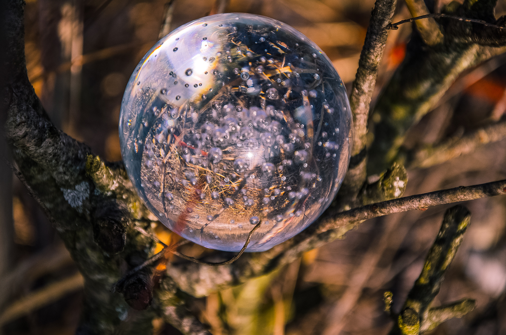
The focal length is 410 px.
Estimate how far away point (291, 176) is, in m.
0.133
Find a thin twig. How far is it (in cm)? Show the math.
Location: (224, 262)
Endpoints: (175, 255), (259, 225)
Span in the image = sqrt((259 - 175)**2 + (255 - 225)**2) = 89 px
True span ~ 3.1 cm
Distance from the camera = focal length * true span / span in the image = 410 * 3.1 / 89 = 14.3 cm
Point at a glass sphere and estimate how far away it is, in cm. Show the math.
Location: (235, 130)
Endpoints: (206, 17), (265, 249)
Span in the image = sqrt((265 - 206)**2 + (249 - 17)**2) = 239 px
True span ~ 7.8 cm
Distance from the camera = focal length * true span / span in the image = 410 * 7.8 / 239 = 13.4 cm
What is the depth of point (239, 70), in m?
0.131
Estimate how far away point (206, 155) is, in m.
0.128
